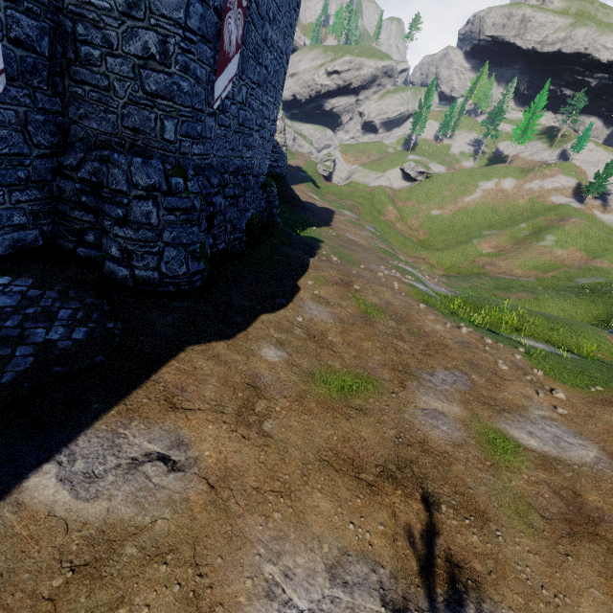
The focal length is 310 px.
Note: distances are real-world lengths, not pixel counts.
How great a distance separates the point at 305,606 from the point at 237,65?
38.8ft

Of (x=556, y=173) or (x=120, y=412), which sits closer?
(x=120, y=412)

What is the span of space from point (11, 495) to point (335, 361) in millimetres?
5437

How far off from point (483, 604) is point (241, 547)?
296cm

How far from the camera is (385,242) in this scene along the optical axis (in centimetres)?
3531

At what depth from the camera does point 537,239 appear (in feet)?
170

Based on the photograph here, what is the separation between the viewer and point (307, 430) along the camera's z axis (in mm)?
5094

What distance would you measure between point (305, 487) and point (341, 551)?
0.83 meters

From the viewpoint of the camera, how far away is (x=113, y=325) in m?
6.04

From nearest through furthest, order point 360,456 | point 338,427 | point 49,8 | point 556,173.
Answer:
point 360,456 → point 338,427 → point 49,8 → point 556,173

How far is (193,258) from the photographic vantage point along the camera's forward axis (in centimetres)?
790

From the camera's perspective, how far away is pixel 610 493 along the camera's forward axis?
18.2ft

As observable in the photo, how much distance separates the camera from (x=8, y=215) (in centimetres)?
674

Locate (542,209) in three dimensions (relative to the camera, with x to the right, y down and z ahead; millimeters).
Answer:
(47278, -19467, 61375)

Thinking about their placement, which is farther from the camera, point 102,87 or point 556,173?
point 556,173

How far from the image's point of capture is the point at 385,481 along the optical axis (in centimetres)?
472

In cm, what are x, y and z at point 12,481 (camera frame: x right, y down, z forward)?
(-316, 188, 330)

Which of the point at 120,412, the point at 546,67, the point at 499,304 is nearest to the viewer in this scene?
the point at 120,412

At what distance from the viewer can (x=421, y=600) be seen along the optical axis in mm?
3510

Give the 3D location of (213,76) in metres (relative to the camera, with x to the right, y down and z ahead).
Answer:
(-2.44, -6.02, 8.01)

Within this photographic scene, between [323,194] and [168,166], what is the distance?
53245 millimetres

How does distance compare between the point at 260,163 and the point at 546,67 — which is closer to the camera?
the point at 260,163

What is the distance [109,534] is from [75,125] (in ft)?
28.5
